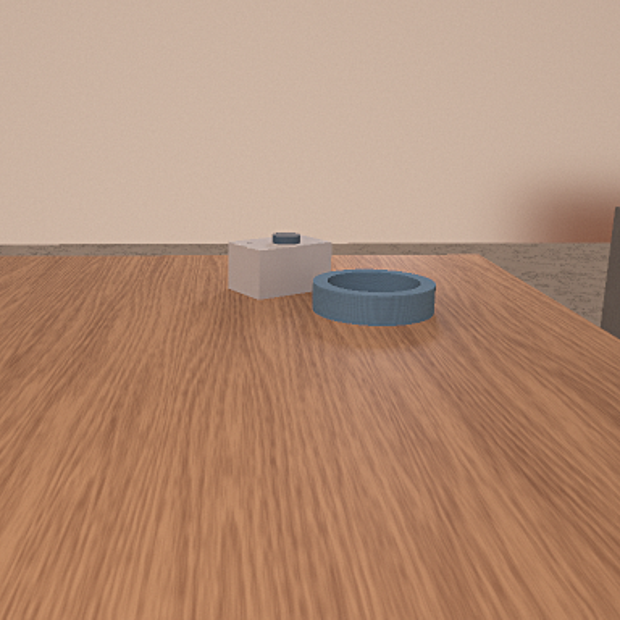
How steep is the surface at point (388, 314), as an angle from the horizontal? 90°
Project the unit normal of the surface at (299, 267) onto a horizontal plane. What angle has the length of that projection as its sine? 90°
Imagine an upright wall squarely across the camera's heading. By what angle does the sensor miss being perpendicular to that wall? 75°
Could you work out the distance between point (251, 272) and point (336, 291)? 10 cm
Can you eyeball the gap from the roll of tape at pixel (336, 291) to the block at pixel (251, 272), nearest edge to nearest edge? 3 cm
